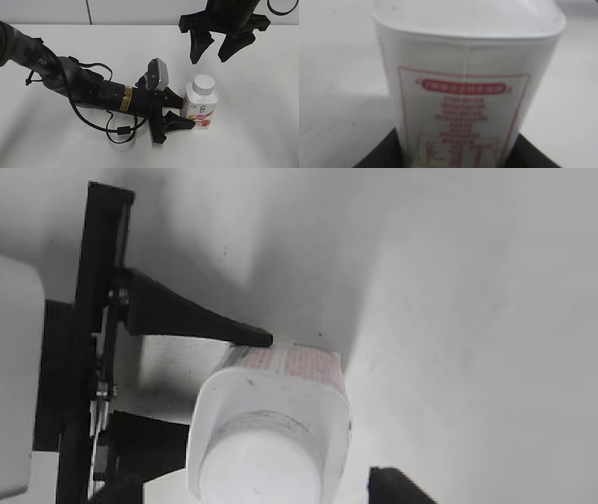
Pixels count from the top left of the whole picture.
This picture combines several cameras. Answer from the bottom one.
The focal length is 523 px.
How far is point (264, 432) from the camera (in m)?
0.16
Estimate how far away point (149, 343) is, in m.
0.28
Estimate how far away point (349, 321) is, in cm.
26.7
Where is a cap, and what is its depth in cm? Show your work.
Position in the image: (261, 474)
Opposite edges: (199, 476), (322, 476)
Apparent size = 322 - 199 = 123 px
Real size ≈ 3.8 cm
Distance from the camera = focal length · real size / apparent size = 523 · 3.8 / 123 = 16.2 cm
